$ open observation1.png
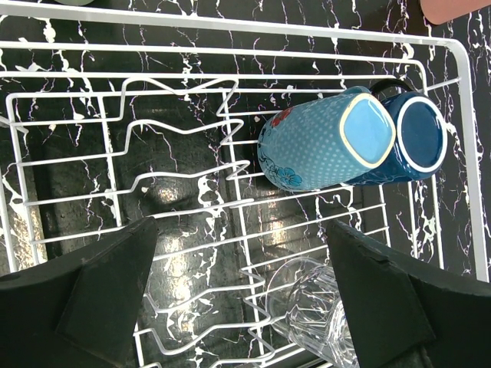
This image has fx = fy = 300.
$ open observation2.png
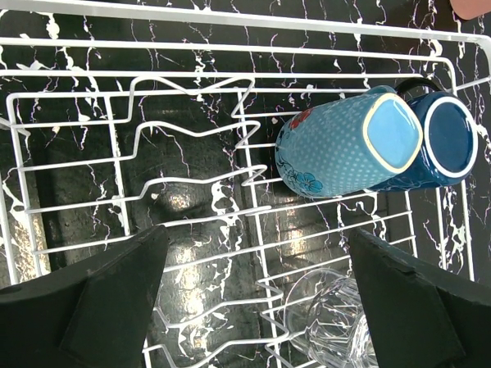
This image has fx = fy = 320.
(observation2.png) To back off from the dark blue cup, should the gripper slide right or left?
Left.
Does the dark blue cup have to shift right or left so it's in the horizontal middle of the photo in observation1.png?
Left.
